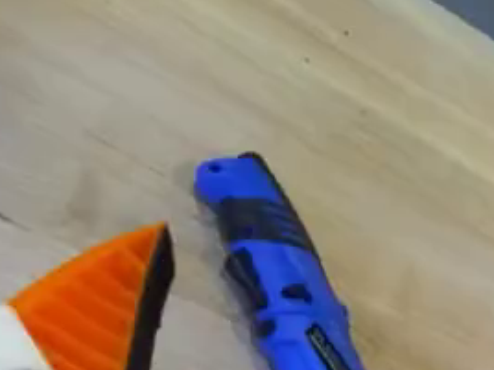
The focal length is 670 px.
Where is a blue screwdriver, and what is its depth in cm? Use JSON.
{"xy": [295, 321], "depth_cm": 35.8}
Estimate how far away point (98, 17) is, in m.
0.419
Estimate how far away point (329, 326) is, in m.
0.363
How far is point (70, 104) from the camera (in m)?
0.392
